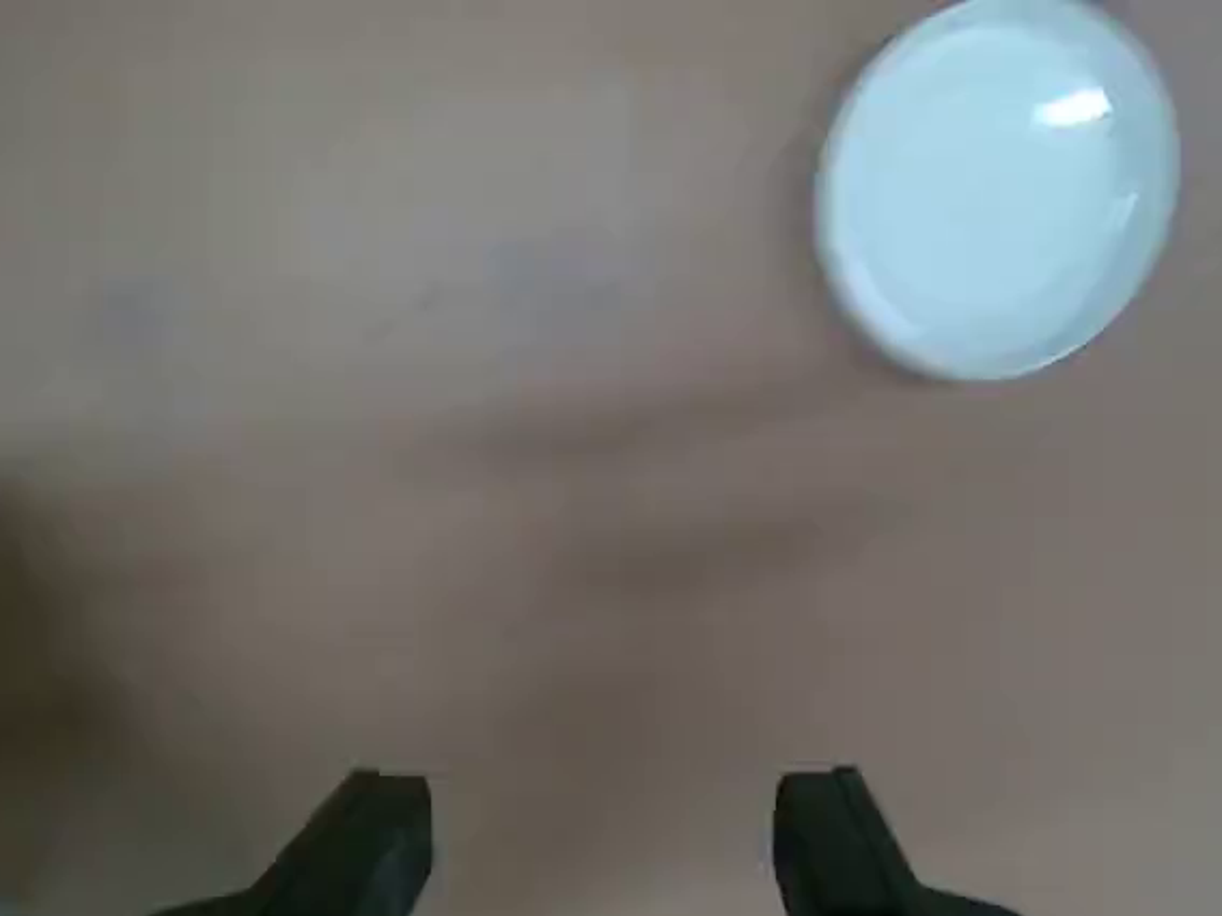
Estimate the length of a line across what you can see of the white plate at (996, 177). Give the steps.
True size ≈ 19.1 cm
Edges: (817, 189), (1175, 189)
Apparent size = 1175 - 817 = 358 px
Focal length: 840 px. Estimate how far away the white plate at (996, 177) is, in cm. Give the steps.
Depth = focal length × true size / apparent size = 840 × 19.1 / 358 = 44.8 cm
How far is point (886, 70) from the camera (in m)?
0.413
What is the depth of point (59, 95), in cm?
39.2
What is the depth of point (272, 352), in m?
0.431
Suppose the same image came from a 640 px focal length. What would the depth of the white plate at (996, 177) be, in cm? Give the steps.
Depth = focal length × true size / apparent size = 640 × 19.1 / 358 = 34.1 cm
